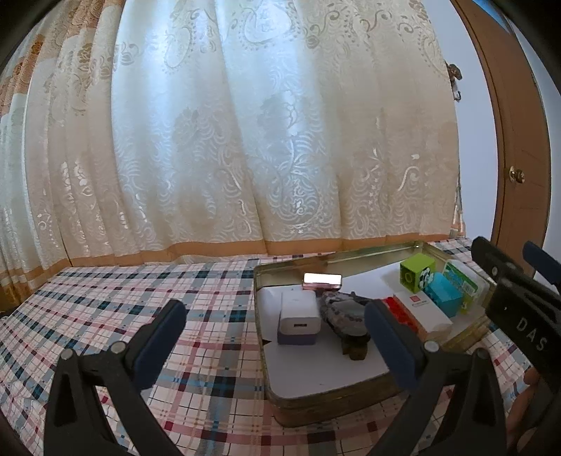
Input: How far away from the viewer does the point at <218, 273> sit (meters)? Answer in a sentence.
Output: By my estimate, the point at <218, 273> is 0.365 metres from the camera.
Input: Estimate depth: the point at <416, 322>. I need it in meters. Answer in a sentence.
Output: The camera's distance to the point at <416, 322> comes out to 0.173 metres.
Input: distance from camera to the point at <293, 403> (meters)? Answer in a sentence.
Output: The camera is separated from the point at <293, 403> by 0.101 metres.
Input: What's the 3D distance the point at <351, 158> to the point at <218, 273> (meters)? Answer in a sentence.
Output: The direct distance between the point at <351, 158> and the point at <218, 273> works out to 0.314 metres.
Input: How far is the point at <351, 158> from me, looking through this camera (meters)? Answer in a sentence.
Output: The z-distance from the camera to the point at <351, 158> is 0.348 metres.
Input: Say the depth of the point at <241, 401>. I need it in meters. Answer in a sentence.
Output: Seen from the camera, the point at <241, 401> lies at a depth of 0.146 metres.
